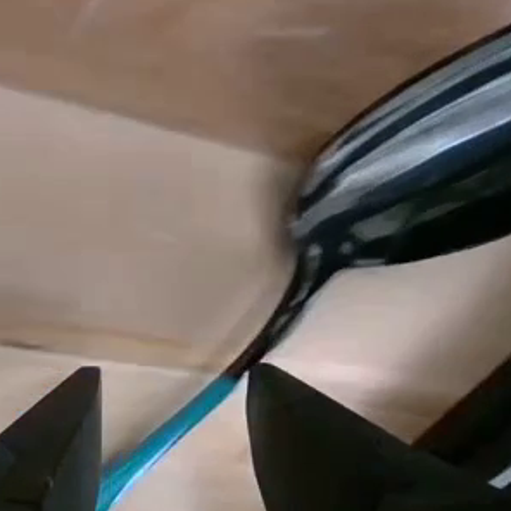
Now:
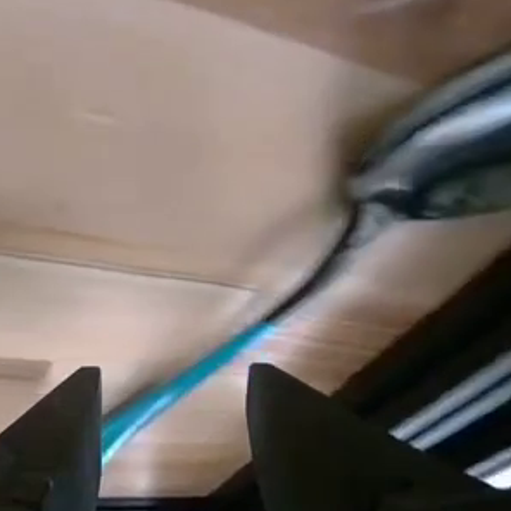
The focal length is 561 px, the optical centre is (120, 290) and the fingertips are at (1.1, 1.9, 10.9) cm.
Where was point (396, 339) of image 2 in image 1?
[428, 428]
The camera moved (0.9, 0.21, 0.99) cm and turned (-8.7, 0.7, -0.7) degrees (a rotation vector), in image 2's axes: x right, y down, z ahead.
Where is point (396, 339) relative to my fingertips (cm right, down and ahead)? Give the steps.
Same point in image 1: (428, 428)
Lens distortion: small, but the shift is too small to rely on once the turn is undone
Depth ≈ 13.9 cm
Right of the camera = (x − centre x) × depth / focal length = (396 − 120) × 13.9 / 561 = 6.8 cm
Down from the camera = (y − centre y) × depth / focal length = (339 − 290) × 13.9 / 561 = 1.2 cm
Offset = (right, down, depth) − fingertips = (6.8, 1.2, 13.9) − (1.1, 1.9, 10.9) = (5.7, -0.7, 3.0) cm
Would closing now pinch that exact spot? no
